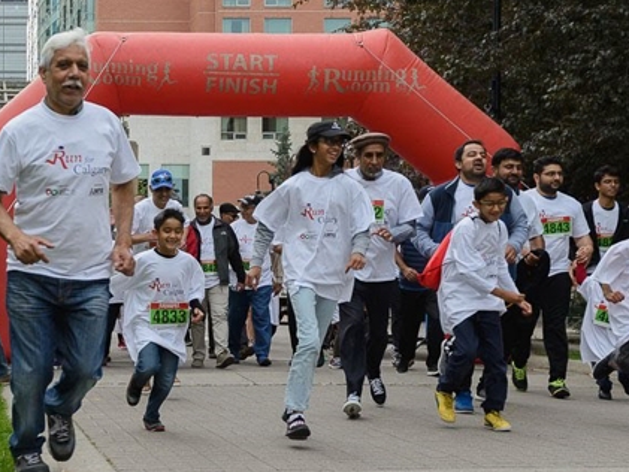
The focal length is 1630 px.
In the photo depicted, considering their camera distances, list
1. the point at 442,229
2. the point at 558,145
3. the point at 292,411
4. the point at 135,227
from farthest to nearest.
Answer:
the point at 558,145 > the point at 135,227 > the point at 442,229 > the point at 292,411

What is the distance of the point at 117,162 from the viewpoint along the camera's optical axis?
7560mm

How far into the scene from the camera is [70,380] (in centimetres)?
753

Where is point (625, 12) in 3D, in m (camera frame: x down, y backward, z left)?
(-3.09, -22.49, -4.30)

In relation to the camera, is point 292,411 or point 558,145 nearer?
point 292,411

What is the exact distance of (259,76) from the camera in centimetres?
1721

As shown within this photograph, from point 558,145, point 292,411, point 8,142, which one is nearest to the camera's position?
point 8,142

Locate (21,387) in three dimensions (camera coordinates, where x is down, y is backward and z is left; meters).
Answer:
(0.68, -7.32, 1.30)

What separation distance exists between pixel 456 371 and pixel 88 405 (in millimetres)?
2945

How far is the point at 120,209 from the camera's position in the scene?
765 centimetres

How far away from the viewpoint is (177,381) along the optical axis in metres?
14.2

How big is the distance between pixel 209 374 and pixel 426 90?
4.15m

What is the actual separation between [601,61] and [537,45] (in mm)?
2262

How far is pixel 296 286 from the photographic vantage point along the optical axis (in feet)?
32.7

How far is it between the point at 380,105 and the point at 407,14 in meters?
13.0

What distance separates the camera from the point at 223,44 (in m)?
17.3

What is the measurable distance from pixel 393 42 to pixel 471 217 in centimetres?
725

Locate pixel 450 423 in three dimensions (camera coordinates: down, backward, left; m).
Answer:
(1.22, -10.63, -0.89)

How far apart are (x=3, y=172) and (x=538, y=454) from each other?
137 inches

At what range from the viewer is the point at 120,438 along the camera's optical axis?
9.73 metres

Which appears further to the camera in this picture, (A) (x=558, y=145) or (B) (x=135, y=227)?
(A) (x=558, y=145)

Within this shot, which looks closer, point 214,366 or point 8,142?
point 8,142

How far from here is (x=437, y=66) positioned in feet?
93.7
